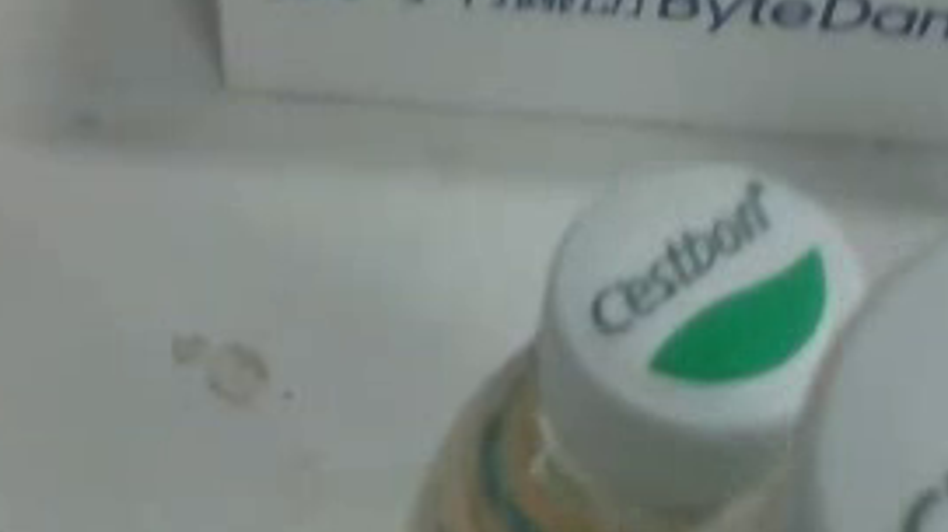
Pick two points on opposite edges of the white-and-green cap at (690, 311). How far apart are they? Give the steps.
Actual span ≈ 3.5 cm
Edges: (602, 491), (756, 177)
Apparent span = √((756 − 602)² + (491 − 177)²) = 350 px
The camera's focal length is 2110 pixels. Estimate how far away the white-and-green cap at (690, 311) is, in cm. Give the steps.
Depth = focal length × actual span / apparent span = 2110 × 3.5 / 350 = 21.1 cm
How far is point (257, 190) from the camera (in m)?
0.44
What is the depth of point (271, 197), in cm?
43.5
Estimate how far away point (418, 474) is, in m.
0.41
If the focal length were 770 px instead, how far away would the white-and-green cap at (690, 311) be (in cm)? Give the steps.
Depth = focal length × actual span / apparent span = 770 × 3.5 / 350 = 7.7 cm
